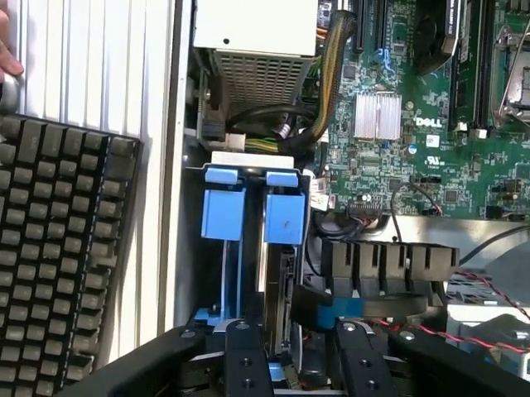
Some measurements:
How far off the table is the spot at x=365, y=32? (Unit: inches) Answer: 0.7
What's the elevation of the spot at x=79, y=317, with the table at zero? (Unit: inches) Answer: 1.5
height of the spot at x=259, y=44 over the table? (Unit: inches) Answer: 6.6
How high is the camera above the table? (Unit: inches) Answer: 13.1
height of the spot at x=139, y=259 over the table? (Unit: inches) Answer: 0.0
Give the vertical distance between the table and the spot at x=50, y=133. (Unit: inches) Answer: 1.4
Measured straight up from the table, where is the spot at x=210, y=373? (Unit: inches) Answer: 9.4
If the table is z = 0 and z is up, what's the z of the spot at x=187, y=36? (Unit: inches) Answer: 6.7
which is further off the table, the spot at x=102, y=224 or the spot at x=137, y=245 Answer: spot at x=102, y=224
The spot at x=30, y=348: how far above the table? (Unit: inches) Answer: 1.4
